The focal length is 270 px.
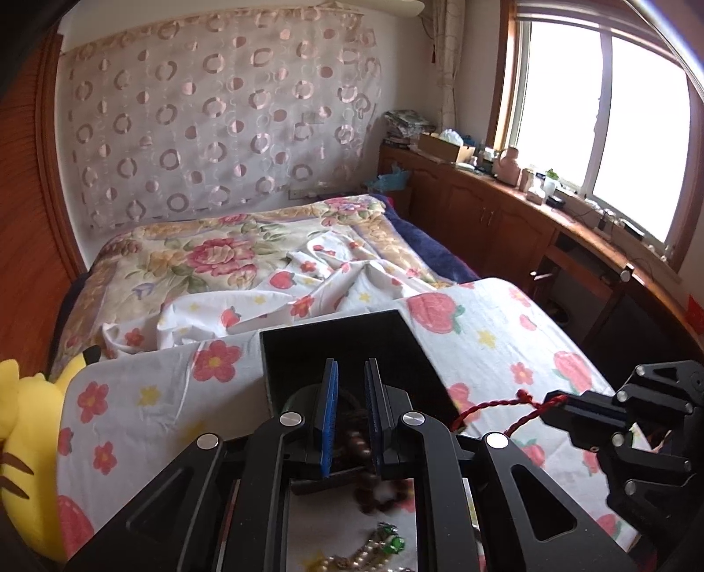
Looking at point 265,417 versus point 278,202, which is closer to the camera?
point 265,417

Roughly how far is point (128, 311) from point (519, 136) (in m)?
2.342

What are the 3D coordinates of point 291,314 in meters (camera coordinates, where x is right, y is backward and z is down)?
(-0.135, -0.599, 0.035)

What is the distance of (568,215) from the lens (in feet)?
3.626

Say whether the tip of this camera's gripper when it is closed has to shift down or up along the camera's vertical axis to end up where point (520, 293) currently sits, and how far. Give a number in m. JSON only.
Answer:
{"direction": "up", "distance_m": 0.045}

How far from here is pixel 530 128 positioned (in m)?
1.286

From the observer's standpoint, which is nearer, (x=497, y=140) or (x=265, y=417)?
(x=265, y=417)

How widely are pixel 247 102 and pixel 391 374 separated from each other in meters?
1.878

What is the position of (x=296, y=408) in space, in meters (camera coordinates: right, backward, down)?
(-0.019, -0.088, 0.038)

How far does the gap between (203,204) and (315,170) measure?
0.862 meters

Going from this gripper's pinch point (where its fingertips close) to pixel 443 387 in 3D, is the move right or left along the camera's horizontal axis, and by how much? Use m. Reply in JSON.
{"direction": "right", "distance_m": 0.070}

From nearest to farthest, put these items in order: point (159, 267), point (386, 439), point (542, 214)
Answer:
point (386, 439) → point (159, 267) → point (542, 214)

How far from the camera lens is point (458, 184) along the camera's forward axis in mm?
1428

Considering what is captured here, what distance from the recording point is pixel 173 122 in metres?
1.164

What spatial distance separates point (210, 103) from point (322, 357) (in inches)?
72.75

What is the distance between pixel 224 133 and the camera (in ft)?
4.587

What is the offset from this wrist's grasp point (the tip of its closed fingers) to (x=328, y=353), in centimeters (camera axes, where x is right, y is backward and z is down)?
(-2.2, -11.6, 1.6)

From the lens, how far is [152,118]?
3.502ft

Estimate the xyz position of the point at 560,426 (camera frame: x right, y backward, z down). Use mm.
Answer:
(109, -98, 66)

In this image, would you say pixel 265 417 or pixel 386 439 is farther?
pixel 265 417

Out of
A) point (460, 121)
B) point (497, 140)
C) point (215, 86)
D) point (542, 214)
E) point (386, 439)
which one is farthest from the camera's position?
point (460, 121)

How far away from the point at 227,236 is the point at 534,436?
1139mm

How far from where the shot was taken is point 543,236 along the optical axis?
3.396 ft

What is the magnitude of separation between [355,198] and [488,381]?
1.241 metres

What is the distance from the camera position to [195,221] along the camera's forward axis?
1.080m

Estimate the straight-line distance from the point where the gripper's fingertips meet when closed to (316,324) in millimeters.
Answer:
104

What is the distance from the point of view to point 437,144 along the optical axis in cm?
149.9
